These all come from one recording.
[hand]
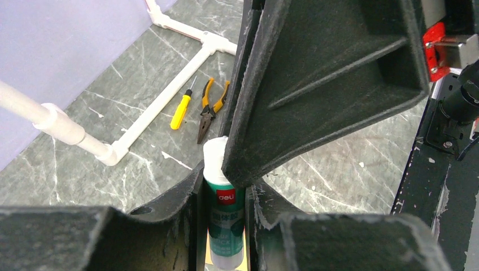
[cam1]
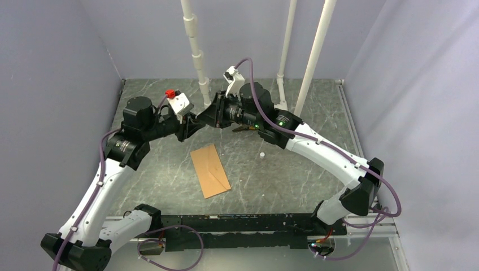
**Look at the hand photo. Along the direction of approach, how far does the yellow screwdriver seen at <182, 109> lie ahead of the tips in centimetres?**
29.8

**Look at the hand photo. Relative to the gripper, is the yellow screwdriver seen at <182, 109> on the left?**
Yep.

